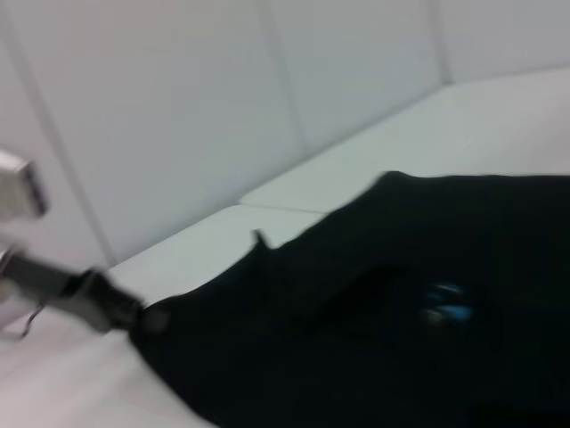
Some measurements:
The extra depth of point (275, 237) over point (49, 378) is 14.9 centimetres.
Point (394, 35) has a depth from the camera of 106.9 centimetres.
The estimated distance from point (394, 35) to point (302, 218) is 54.3 centimetres.
Of point (81, 222) and point (486, 236), the one in front from the camera's view is point (486, 236).
From the viewpoint of this photo, point (19, 113) is 70.7 centimetres away.
